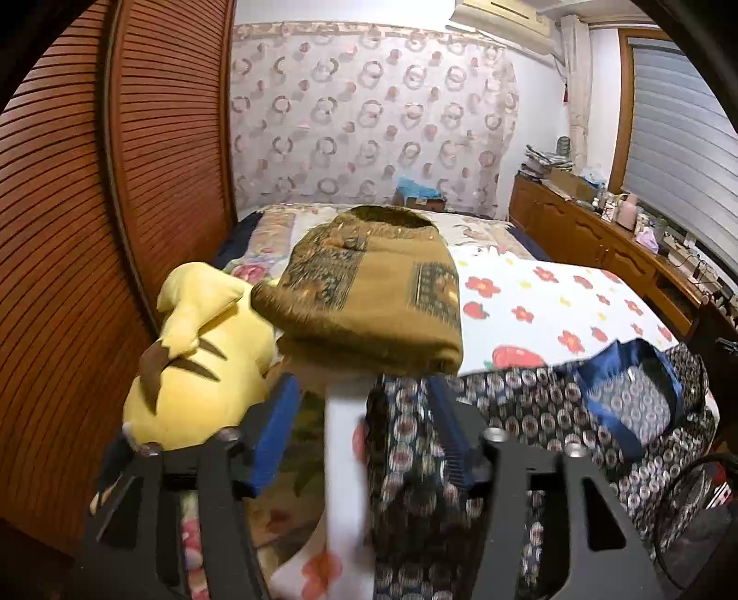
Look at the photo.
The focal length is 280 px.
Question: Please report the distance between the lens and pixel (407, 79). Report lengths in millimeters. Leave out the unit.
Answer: 1471

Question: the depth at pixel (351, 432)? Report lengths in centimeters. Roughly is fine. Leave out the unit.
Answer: 20

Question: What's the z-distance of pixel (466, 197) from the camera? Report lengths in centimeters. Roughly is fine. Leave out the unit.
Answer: 199

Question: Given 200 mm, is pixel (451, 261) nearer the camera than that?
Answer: no

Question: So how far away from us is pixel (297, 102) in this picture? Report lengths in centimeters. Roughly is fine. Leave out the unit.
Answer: 153

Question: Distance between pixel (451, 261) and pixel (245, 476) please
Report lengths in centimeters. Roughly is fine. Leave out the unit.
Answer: 30

